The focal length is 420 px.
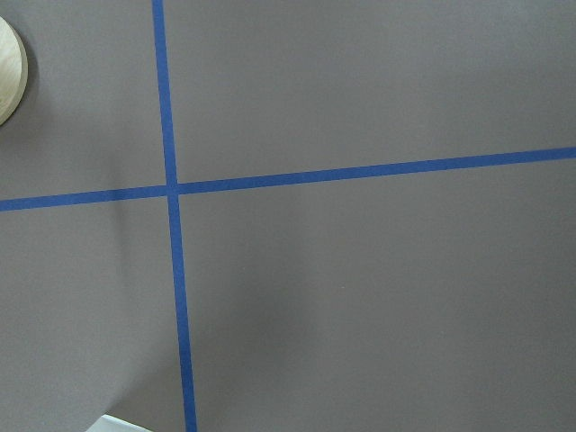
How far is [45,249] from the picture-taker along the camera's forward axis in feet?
1.25

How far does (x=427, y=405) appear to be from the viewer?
0.37m

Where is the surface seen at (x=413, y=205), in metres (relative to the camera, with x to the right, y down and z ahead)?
(0.113, -0.012, 0.379)

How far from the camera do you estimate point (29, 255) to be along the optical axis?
381 millimetres

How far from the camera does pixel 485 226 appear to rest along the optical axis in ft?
1.24

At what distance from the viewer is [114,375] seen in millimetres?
376

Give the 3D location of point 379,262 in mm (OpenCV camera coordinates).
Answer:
(82, 40, 378)

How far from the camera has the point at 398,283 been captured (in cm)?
37.7

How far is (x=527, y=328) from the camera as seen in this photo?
37.4 cm

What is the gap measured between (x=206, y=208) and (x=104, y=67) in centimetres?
16.3

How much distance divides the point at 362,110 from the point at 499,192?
0.14 meters

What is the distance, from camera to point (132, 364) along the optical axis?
1.234 feet

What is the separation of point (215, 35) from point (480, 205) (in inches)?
11.34

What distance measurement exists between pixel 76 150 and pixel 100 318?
0.507 feet

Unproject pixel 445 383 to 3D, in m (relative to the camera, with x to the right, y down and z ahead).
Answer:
(0.139, 0.147, 0.373)

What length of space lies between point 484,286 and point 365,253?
0.362ft

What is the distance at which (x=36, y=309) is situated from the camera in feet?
1.24

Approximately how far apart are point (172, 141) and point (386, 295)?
24.0cm
